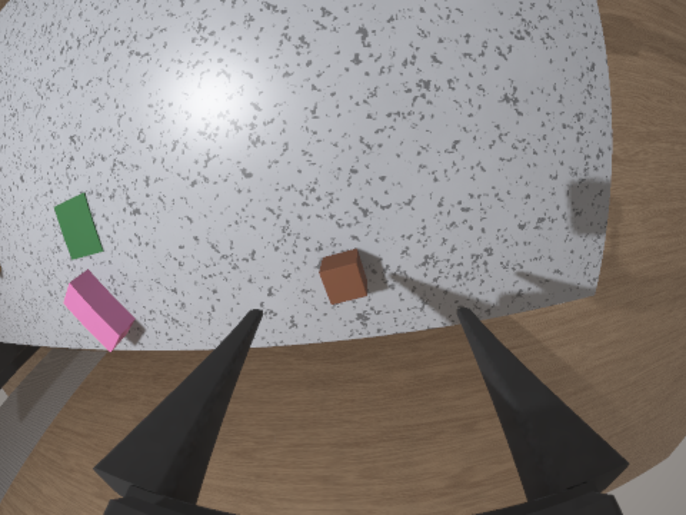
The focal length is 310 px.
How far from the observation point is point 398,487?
42.9cm

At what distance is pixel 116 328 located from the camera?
0.29 metres

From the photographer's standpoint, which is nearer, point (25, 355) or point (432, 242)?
point (432, 242)

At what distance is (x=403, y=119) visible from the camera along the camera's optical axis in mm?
224

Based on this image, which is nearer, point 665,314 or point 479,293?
point 479,293

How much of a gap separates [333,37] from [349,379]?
2.216 ft

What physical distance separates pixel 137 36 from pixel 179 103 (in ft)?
0.30

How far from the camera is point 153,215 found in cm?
26.6

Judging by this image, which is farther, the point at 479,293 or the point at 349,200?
the point at 479,293

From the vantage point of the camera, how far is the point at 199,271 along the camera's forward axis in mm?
287

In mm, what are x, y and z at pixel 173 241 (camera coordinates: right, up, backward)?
(-165, 16, -276)

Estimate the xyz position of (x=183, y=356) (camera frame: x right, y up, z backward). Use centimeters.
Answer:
(-50.4, -30.9, -87.2)

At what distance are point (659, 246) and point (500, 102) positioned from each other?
1.62 meters

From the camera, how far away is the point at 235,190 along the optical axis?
25.4cm

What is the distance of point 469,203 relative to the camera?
24.8cm

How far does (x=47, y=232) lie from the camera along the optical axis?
28.1 centimetres

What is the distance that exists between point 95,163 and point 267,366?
0.67 metres
